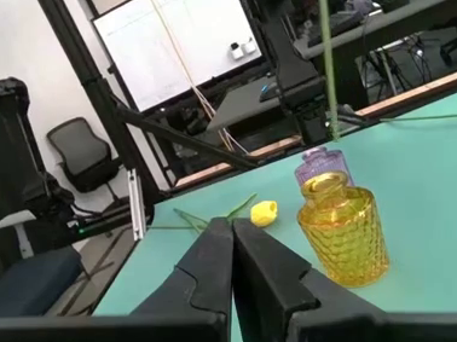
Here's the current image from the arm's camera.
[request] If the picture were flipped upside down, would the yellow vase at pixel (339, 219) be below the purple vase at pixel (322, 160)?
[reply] no
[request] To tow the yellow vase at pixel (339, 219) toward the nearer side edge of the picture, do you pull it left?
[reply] no
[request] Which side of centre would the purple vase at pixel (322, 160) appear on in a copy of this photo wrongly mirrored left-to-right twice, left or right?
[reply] right
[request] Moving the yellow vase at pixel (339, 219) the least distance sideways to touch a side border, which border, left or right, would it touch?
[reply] right
